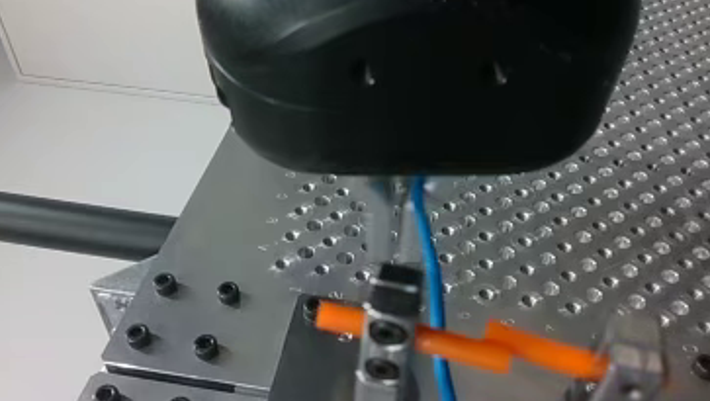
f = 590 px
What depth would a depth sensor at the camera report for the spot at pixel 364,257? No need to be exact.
30cm
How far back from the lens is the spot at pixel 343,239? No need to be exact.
31cm
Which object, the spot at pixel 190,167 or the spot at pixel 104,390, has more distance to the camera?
the spot at pixel 190,167
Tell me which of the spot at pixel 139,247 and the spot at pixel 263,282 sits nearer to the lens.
the spot at pixel 263,282
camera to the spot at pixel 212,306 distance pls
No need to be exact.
27cm
